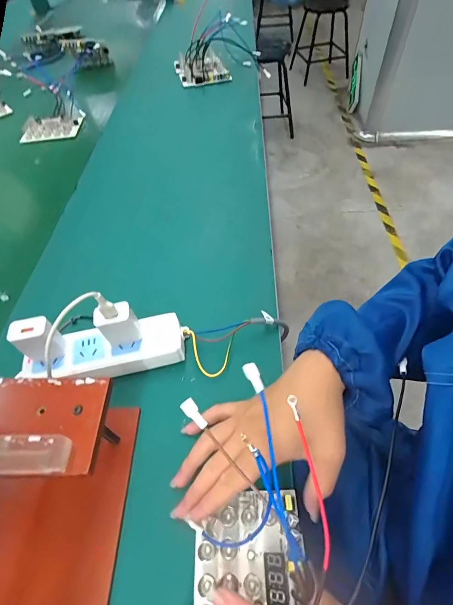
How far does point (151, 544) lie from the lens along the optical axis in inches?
11.26

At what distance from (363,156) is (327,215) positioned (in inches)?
25.88

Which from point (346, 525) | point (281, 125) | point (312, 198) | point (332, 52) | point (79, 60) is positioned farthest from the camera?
point (332, 52)

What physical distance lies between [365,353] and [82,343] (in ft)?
0.95

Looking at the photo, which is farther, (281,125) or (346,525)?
(281,125)

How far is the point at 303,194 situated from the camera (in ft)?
5.57

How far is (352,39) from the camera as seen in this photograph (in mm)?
2029

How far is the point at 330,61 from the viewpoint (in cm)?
228.7

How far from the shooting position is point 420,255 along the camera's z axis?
144.2 centimetres

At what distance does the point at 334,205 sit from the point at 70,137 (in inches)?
48.91

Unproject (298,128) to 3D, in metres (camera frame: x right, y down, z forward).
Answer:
(0.438, -1.055, 1.971)

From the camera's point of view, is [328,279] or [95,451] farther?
[328,279]

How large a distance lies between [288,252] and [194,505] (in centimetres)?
124.1

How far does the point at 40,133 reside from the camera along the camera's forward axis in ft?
2.38

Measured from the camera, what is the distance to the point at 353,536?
350 mm

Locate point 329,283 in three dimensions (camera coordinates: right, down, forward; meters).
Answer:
(0.438, -0.081, 1.377)

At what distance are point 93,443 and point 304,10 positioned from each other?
2.74 meters

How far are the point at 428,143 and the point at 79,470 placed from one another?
236.6cm

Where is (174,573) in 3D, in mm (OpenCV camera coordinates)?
(-44, 231, 277)

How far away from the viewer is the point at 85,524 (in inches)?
11.44

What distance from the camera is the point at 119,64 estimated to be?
64.45 inches

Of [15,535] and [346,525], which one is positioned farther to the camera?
[346,525]

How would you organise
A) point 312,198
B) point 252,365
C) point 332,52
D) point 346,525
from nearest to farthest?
point 252,365 < point 346,525 < point 312,198 < point 332,52
